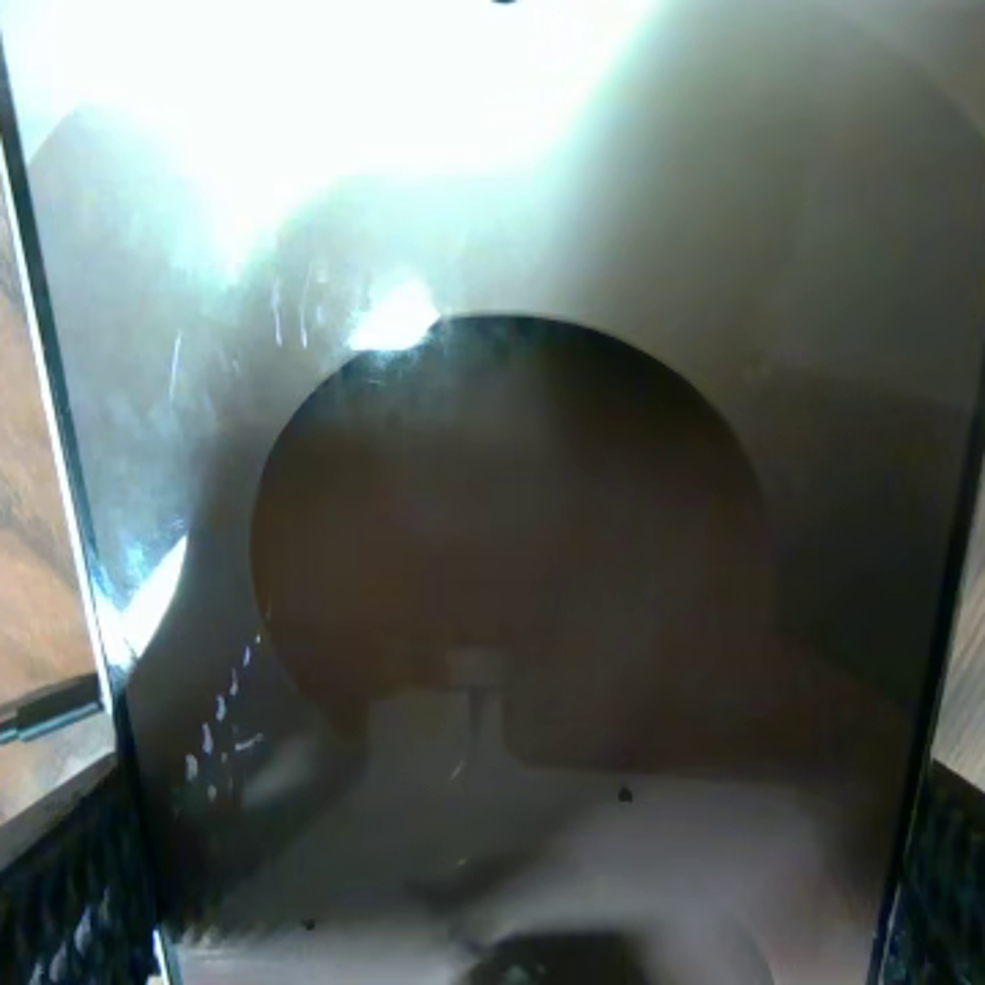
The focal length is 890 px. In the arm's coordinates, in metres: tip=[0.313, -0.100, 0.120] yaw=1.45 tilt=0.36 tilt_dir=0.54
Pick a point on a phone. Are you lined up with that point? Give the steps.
Phone: pixel (523, 283)
Where the gripper would land: (531, 808)
Offset right in the image ≈ 0.003 m
Offset up in the image ≈ 0.051 m
Image right, in the arm's axes = (cos(yaw), sin(yaw)) = (cos(1.45), sin(1.45)) = (0.121, 0.993)
Image up, in the arm's axes = (-sin(yaw), cos(yaw)) = (-0.993, 0.121)
Move = offset right × image right + offset up × image up = 0.003 × (0.121, 0.993) + 0.051 × (-0.993, 0.121) = (-0.050, 0.009) m
Goal = tip + move = (0.313, -0.100) + (-0.050, 0.009) = (0.263, -0.091) m
Distance to move = √((-0.050)² + 0.009²) = 0.051 m
Lined up (within 0.02 m)? 0.051 ≥ 0.02, so no
